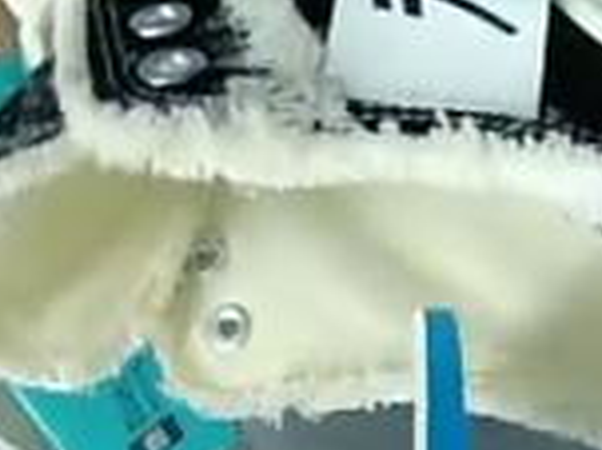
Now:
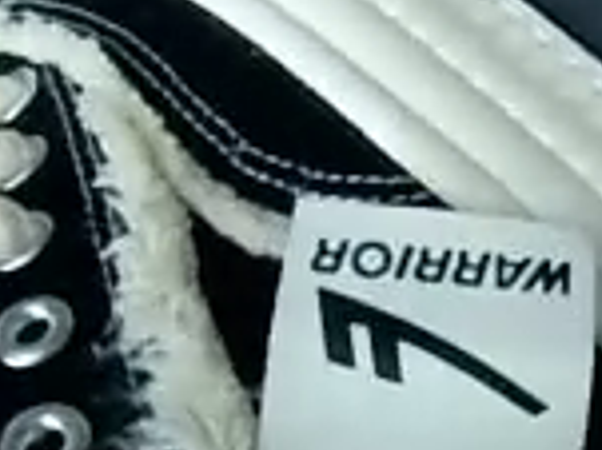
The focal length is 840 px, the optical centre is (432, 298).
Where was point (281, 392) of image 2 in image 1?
[341, 27]
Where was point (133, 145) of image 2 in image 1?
out of view
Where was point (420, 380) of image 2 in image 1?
[434, 16]
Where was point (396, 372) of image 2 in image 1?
[419, 12]
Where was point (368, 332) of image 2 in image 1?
out of view
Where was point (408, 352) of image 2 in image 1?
[427, 0]
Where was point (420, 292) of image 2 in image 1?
out of view
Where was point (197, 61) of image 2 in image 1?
out of view
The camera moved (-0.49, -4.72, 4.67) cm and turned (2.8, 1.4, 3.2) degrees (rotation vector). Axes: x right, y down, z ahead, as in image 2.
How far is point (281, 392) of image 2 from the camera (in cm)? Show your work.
In image 1: (341, 27)
Lens distortion: too large to triangulate
Depth by eye ≈ 8.8 cm
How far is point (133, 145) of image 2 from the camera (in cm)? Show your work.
In image 1: out of view, so can't triangulate
Depth by eye ≈ 11.1 cm
